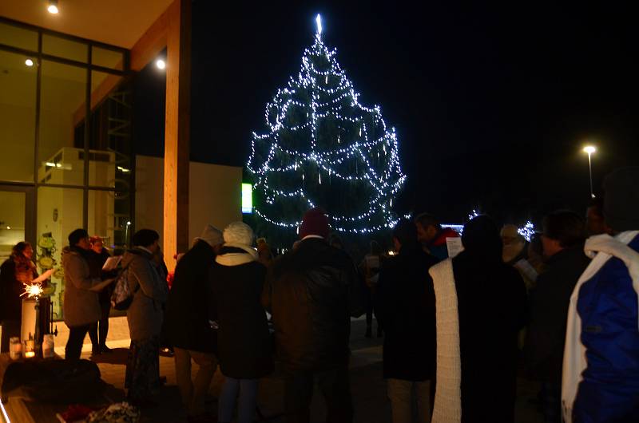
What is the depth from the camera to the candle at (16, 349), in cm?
571.9
